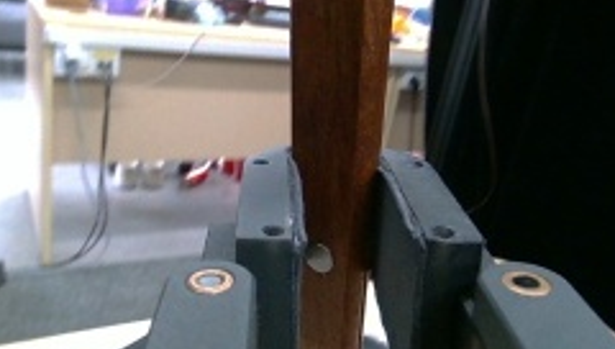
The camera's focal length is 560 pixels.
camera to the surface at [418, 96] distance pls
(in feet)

6.7

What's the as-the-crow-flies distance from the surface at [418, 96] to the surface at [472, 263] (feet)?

6.6

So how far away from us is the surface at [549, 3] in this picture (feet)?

4.7

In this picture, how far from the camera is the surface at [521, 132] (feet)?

5.0

